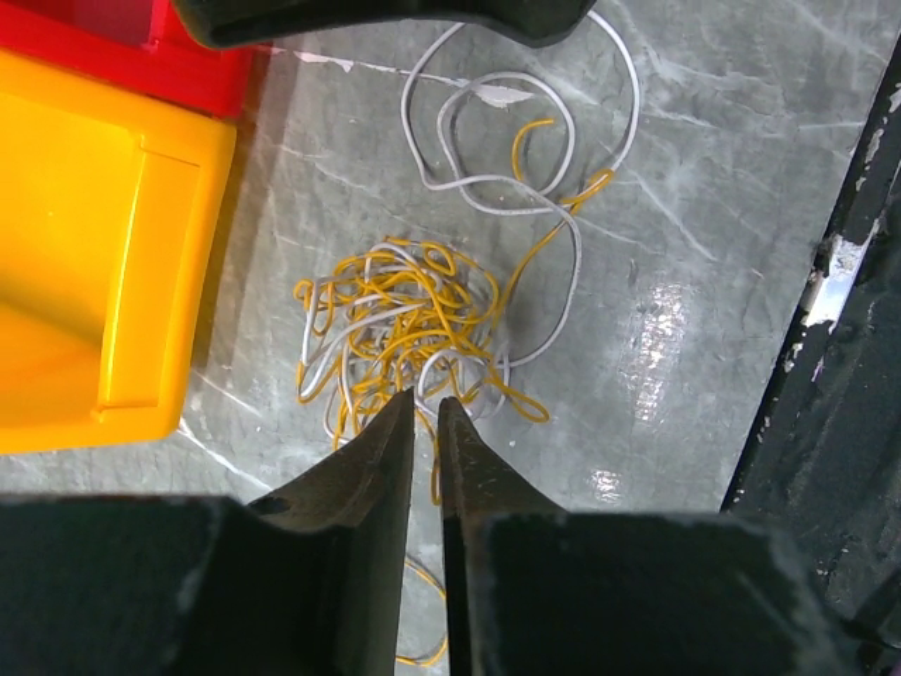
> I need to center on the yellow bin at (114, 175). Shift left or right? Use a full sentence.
To center on the yellow bin at (114, 175), the arm must translate left.
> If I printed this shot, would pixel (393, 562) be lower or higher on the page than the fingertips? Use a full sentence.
In the shot, pixel (393, 562) appears lower than the fingertips.
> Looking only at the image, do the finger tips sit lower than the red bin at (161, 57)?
Yes.
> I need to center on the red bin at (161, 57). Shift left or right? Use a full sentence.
To center on the red bin at (161, 57), the arm must translate left.
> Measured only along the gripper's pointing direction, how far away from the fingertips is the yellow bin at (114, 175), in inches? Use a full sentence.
Measured along the approach axis, the fingertips are short of the yellow bin at (114, 175) by 4.3 in.
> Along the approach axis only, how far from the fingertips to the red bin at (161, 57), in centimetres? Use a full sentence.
The gripper's remaining advance to be level with the red bin at (161, 57) is 8.4 cm.
